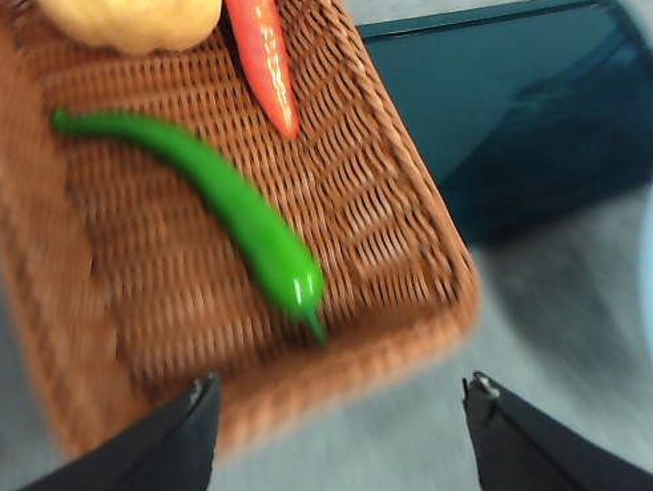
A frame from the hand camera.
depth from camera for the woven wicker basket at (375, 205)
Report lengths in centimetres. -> 31.9 centimetres.
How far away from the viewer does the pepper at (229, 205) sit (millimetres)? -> 299 millimetres.
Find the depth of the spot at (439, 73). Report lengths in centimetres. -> 41.3 centimetres.
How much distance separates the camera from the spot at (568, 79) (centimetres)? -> 44.3 centimetres.
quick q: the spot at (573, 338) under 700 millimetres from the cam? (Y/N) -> Y.
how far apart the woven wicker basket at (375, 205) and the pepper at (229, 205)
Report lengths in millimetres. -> 76 millimetres.
